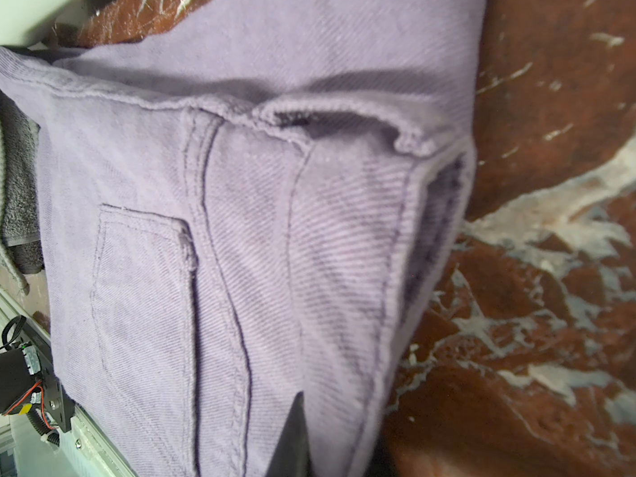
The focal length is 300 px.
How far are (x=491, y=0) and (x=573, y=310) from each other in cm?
7.9

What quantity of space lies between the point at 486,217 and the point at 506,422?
56 mm

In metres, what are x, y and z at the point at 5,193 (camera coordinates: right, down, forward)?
(-0.307, -0.042, 0.306)

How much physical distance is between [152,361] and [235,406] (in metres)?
0.057

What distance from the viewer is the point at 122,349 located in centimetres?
17.5

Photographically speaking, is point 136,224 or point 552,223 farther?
point 136,224

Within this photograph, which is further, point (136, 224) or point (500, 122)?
point (136, 224)

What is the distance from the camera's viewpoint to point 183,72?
0.423ft

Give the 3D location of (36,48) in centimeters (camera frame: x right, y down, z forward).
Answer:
(-19.2, -12.2, 21.2)

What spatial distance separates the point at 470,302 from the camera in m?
0.090

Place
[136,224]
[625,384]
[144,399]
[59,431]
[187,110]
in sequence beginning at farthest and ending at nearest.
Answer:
[59,431], [144,399], [136,224], [187,110], [625,384]

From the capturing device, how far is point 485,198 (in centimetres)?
8.5

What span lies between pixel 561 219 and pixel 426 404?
0.222 ft

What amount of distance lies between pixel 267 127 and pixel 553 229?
0.080 m

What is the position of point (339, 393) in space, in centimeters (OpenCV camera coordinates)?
(0.5, 3.5, 7.3)

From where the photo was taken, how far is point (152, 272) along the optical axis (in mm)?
141

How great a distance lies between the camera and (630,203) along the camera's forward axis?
67 mm

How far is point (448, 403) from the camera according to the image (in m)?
0.098

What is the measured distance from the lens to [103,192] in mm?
163

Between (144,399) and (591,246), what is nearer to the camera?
(591,246)

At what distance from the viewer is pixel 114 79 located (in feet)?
0.531

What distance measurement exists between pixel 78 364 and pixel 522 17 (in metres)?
0.312

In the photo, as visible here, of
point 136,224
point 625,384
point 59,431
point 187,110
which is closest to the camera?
point 625,384
